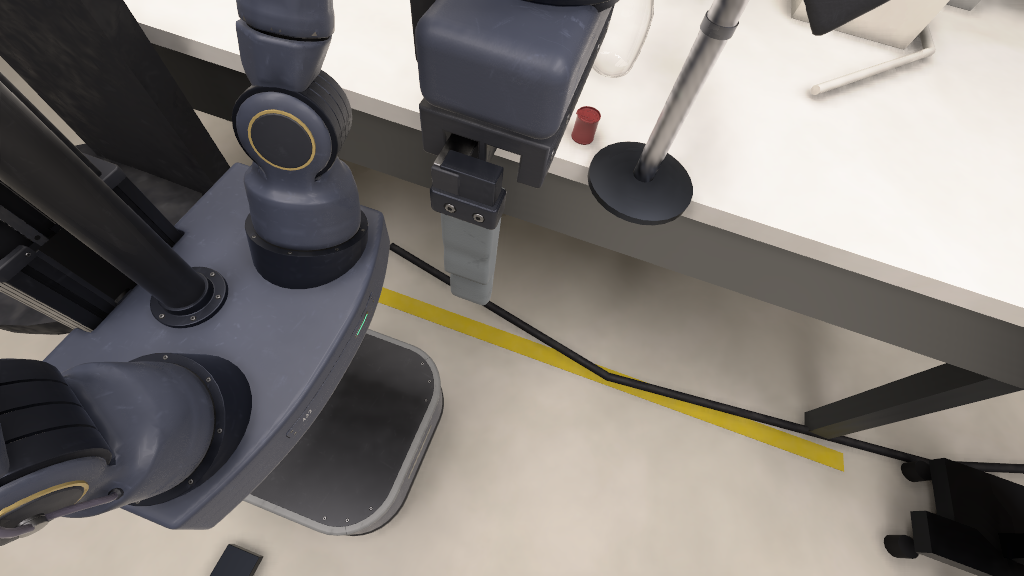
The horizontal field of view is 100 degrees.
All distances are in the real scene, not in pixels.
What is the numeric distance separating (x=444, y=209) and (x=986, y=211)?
110.8 cm

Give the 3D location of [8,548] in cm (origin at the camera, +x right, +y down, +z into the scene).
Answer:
(-126.7, 65.6, 108.2)

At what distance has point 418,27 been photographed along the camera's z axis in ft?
0.40

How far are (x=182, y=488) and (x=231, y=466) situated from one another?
0.04 meters

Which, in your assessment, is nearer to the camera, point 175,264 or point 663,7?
point 175,264

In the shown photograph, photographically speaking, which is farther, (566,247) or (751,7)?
(566,247)

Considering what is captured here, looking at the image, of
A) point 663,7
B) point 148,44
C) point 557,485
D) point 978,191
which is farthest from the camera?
point 557,485

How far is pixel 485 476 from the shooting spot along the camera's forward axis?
1.27 metres

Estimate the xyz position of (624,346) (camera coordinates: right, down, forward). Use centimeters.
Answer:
(39.9, 20.7, 152.4)

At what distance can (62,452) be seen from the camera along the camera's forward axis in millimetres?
308

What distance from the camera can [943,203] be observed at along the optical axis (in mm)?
793

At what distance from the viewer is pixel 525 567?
117.0cm

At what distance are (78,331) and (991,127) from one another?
65.80 inches

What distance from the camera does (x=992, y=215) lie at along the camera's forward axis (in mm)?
790

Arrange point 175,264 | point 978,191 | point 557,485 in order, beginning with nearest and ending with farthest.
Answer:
point 175,264 → point 978,191 → point 557,485

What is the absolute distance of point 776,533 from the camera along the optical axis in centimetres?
127.3

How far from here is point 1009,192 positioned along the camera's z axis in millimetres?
827

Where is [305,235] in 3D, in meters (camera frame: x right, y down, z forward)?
(-0.264, -0.067, 0.549)

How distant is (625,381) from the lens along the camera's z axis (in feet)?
4.72

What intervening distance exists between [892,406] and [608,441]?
757 mm

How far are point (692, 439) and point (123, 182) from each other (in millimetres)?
1494

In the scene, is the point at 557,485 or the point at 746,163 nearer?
the point at 746,163

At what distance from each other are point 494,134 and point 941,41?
1.56m
